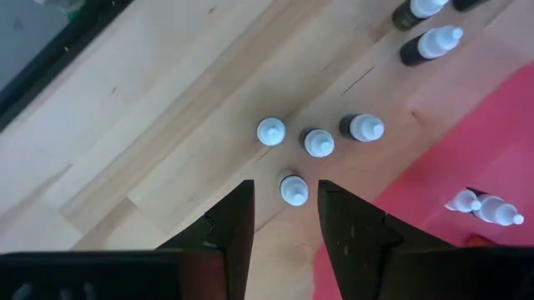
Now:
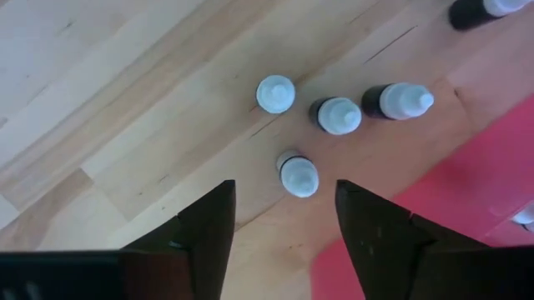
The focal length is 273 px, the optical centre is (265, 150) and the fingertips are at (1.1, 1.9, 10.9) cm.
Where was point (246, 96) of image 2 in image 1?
[249, 131]
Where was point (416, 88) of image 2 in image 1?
[372, 120]
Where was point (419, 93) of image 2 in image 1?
[373, 124]
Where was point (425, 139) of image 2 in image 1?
[391, 152]
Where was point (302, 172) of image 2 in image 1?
[295, 187]
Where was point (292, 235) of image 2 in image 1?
[293, 236]
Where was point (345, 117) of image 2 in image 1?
[322, 146]
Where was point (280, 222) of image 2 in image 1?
[284, 227]
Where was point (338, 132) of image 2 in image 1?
[319, 155]
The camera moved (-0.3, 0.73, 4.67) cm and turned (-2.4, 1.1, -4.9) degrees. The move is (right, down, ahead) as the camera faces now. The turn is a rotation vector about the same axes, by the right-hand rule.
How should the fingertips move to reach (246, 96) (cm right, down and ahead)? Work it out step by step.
Same point in image 1: (249, 131)
Lens distortion: small
With the camera's turn undone = (249, 131) rotated by (2.4, -1.1, 4.9) degrees = (246, 118)
Shift in y = 118 − 96 = 22 px
Pixels from centre = 118 − 150 = -32 px
Depth = (focal length × move down − pixels from centre × move ahead) / shift = (273 × 0.73 − (-32) × 4.67) / 22 = (199.29 − (-149.44)) / 22 = 348.73 / 22 = 15.9 cm
Right of the camera = (x − centre x) × depth / focal length = (246 − 265) × 15.9 / 273 = -1.1 cm
Down from the camera = (y − centre y) × depth / focal length = (96 − 150) × 15.9 / 273 = -3.1 cm
Offset = (right, down, depth) − fingertips = (-1.1, -3.1, 15.9) − (1.1, 1.9, 10.9) = (-2.2, -5.0, 5.0) cm
If I closed now, would that point be between the fingertips? no
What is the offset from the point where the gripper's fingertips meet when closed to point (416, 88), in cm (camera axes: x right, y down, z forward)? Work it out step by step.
Same point in image 1: (372, 120)
Lens distortion: small
With the camera's turn undone = (372, 120) rotated by (2.4, -1.1, 4.9) degrees = (369, 118)
Shift in x = 369 − 416 = -47 px
Pixels from centre = 369 − 265 = 104 px
Depth = (focal length × move right − pixels from centre × move ahead) / shift = (273 × (-0.3) − 104 × 4.67) / (-47) = (-81.9 − 485.68) / (-47) = -567.58 / (-47) = 12.1 cm
Right of the camera = (x − centre x) × depth / focal length = (416 − 265) × 12.1 / 273 = 6.7 cm
Down from the camera = (y − centre y) × depth / focal length = (88 − 150) × 12.1 / 273 = -2.7 cm
Offset = (right, down, depth) − fingertips = (6.7, -2.7, 12.1) − (1.1, 1.9, 10.9) = (5.6, -4.6, 1.2) cm
If I closed now, would that point be between the fingertips? no
